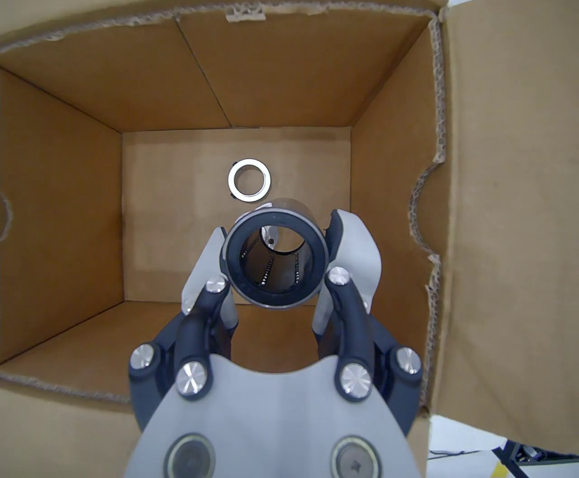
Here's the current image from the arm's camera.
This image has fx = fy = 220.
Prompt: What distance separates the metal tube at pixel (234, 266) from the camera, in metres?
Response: 0.101 m

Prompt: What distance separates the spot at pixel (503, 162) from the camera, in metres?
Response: 0.092 m

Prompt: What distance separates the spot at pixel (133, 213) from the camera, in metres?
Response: 0.272 m

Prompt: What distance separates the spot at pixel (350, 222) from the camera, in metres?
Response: 0.107 m

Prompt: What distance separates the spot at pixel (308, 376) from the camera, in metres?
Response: 0.057 m

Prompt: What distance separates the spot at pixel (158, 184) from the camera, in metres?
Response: 0.268 m

